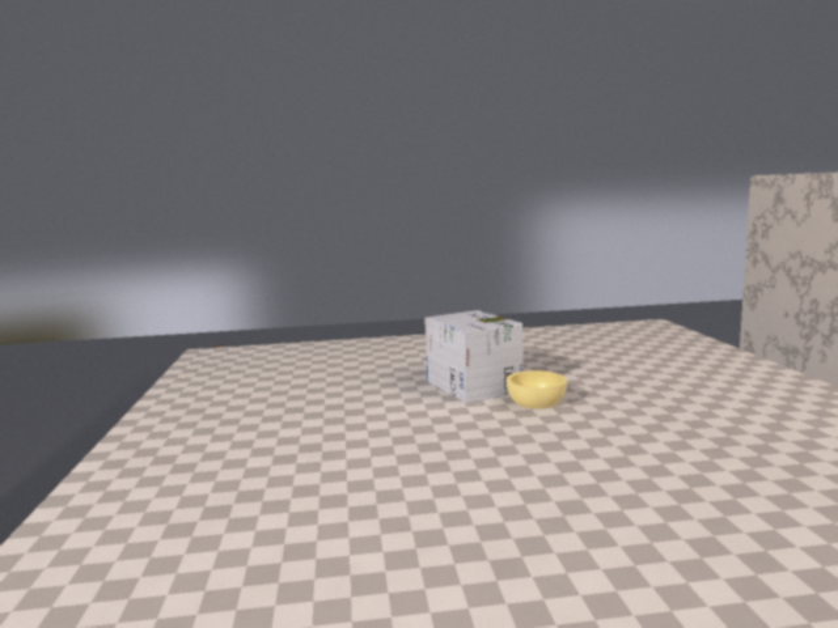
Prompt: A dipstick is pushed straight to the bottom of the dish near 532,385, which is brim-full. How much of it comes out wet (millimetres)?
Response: 23mm

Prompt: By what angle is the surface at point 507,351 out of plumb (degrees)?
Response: 0 degrees

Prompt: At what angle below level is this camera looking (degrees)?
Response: 11 degrees

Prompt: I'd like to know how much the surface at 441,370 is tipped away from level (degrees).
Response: 90 degrees

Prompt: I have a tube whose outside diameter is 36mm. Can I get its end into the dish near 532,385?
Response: yes

